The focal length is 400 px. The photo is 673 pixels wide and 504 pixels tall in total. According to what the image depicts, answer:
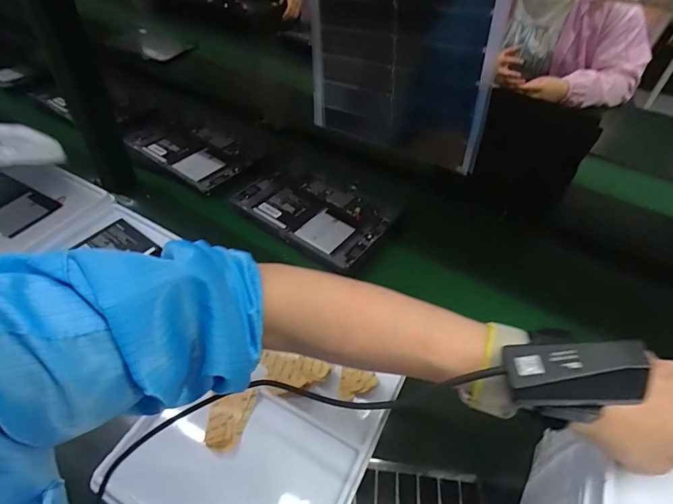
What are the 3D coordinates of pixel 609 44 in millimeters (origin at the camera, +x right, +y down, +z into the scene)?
(733, -558, 1066)

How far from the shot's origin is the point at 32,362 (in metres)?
0.20

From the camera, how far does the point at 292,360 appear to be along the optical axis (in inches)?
19.71

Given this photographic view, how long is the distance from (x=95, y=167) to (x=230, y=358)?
2.966 feet

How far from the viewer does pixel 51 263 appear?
0.762 ft

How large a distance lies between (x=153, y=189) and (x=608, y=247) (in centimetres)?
85.3

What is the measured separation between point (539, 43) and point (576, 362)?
3.950ft

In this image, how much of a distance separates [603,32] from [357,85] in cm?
106.8

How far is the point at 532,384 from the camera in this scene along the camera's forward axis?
0.725ft

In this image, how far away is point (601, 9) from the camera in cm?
102.3

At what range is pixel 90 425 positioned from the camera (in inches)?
9.47

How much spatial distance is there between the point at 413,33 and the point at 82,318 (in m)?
0.30

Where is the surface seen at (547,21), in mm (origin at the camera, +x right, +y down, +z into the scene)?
(584, -638, 1099)

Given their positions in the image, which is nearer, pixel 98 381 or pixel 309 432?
pixel 98 381

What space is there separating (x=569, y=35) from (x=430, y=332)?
1185 millimetres

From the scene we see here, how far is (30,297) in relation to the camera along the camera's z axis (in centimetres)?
21.9

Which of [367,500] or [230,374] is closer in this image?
[230,374]

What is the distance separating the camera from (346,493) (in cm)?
40.7

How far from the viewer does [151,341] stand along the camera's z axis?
0.724ft

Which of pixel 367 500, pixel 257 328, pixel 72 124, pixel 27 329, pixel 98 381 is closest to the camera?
pixel 27 329

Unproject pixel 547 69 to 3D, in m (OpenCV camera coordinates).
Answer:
(0.615, -0.532, 1.160)

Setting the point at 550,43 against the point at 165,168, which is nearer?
the point at 165,168

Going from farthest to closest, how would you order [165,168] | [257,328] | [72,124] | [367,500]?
[72,124], [165,168], [367,500], [257,328]
